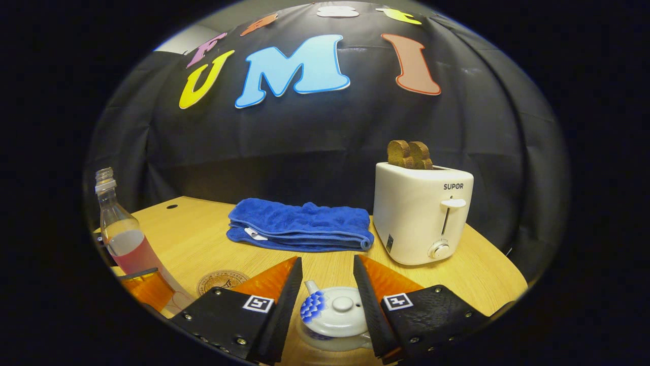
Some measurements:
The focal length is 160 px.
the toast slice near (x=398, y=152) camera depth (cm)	26.1
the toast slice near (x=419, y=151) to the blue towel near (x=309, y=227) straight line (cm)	25.6
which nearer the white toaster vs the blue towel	white toaster
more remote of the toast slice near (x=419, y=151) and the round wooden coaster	toast slice
